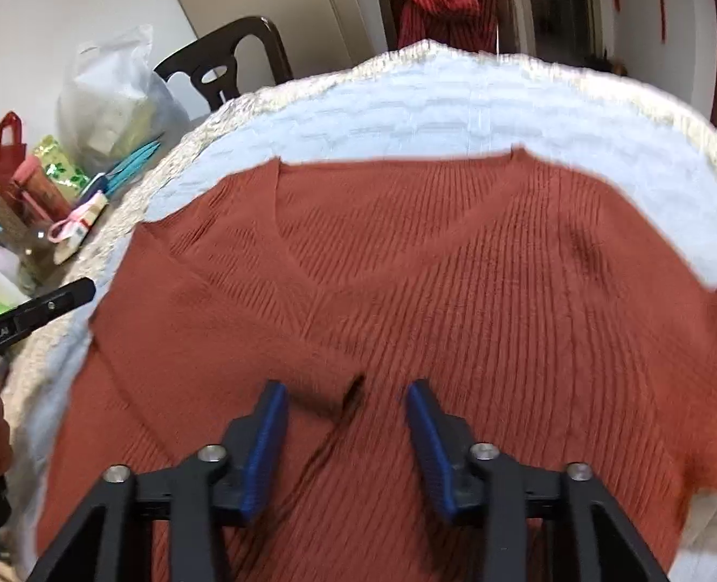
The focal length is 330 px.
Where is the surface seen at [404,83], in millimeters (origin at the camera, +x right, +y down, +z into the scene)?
(55, -238, 325)

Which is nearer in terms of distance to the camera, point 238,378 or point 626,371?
point 626,371

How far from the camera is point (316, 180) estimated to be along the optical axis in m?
0.225

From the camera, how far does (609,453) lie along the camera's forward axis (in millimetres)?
77

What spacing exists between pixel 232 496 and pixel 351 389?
67mm

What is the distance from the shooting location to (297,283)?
0.166 metres

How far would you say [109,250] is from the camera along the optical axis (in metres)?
0.296

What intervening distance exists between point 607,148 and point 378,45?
2.985ft

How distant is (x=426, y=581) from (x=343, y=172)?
0.232 metres

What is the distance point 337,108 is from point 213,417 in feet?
1.053

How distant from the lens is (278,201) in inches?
8.65

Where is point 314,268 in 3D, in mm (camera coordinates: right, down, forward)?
(-23, -12, 171)

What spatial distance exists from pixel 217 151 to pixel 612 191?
1.279ft

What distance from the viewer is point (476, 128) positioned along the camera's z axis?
0.230 metres

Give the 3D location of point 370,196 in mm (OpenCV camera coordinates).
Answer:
(7, -57, 196)

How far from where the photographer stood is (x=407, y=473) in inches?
3.86

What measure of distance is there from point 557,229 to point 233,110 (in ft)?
1.815

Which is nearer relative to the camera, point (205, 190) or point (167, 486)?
point (167, 486)

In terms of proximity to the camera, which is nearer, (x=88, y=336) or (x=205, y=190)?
(x=88, y=336)

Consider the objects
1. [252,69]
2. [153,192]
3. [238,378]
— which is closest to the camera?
[238,378]

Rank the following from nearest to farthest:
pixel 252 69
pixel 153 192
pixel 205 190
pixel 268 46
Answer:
pixel 205 190 < pixel 153 192 < pixel 268 46 < pixel 252 69

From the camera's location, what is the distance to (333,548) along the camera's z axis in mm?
85

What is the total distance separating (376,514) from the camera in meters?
0.091
